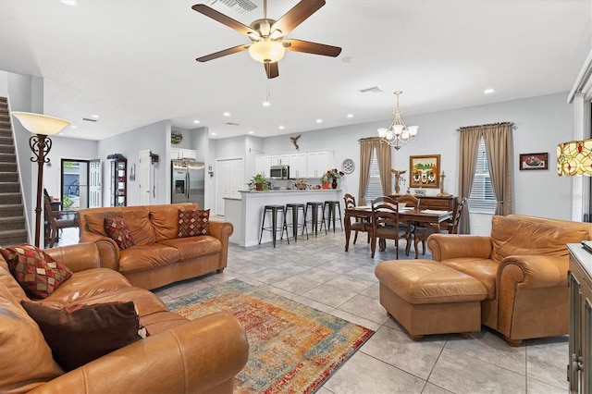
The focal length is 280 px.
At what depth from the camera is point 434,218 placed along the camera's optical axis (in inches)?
161

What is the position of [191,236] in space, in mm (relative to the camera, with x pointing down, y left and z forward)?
(517, 1382, 3695)

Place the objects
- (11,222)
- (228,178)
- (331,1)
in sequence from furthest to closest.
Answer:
1. (228,178)
2. (11,222)
3. (331,1)

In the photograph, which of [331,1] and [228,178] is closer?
[331,1]

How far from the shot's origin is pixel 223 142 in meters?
10.1

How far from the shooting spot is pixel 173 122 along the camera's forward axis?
756 cm

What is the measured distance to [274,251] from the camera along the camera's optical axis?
5020 mm

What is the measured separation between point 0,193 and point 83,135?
5.57 m

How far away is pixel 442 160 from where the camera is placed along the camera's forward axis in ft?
20.5

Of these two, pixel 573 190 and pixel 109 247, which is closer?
pixel 109 247

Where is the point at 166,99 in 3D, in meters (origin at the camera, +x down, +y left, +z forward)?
(-1.90, 2.53, 5.47)

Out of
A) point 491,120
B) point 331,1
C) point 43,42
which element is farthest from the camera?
point 491,120

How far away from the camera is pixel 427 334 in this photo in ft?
7.07

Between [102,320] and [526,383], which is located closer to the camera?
[102,320]

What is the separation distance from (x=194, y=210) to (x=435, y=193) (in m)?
5.17

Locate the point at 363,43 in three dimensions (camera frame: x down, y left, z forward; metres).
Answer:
(-1.78, -0.78, 3.25)

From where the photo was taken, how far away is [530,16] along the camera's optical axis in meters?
2.74

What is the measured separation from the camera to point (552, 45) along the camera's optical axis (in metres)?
3.30

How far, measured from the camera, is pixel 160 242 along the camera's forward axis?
3451 millimetres

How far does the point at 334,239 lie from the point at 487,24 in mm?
4415

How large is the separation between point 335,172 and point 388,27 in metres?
4.93

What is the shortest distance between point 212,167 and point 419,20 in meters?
8.51

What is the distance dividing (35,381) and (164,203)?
22.7 feet
